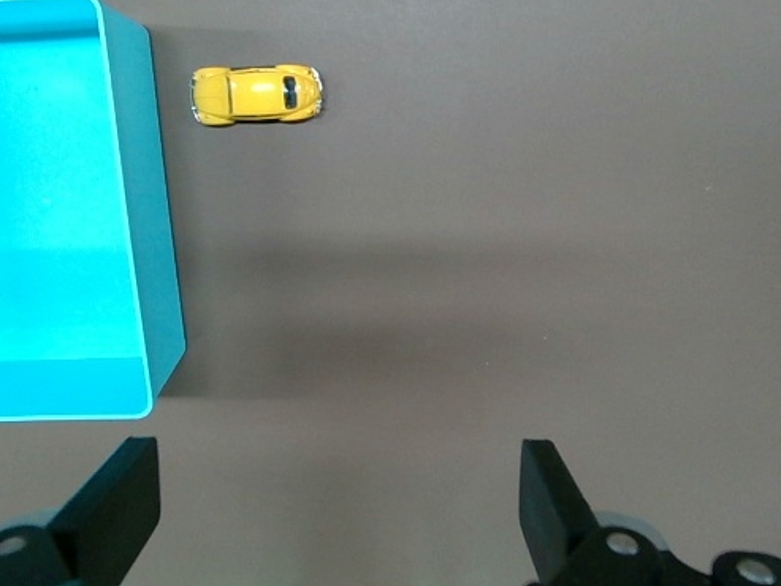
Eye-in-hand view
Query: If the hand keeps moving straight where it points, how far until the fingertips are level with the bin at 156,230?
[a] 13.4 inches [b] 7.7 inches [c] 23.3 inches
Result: [a]
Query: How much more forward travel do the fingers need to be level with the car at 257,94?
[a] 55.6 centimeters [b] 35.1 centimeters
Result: [b]
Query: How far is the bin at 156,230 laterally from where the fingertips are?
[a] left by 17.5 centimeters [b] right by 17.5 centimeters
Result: [a]
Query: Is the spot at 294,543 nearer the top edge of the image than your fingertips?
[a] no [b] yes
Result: [a]
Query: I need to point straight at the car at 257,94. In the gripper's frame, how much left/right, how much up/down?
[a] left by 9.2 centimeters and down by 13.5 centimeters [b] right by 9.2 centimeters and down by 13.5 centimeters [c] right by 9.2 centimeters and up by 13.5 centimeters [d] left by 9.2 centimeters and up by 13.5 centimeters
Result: [d]
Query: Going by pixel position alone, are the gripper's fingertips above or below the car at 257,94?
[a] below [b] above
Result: [a]
